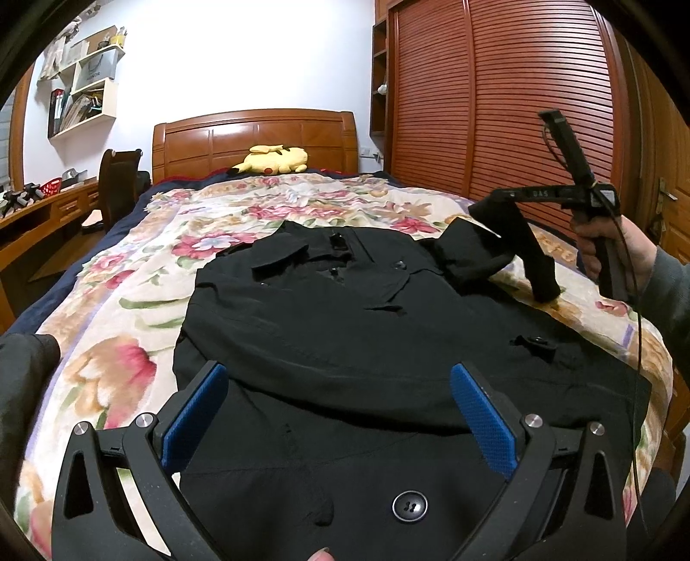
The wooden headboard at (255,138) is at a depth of 141.6 cm.
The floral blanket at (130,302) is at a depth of 31.8 cm.
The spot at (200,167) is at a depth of 134.7 cm.
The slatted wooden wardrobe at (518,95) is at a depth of 60.2 cm.
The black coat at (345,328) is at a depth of 27.9 cm.
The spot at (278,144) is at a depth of 148.0 cm.
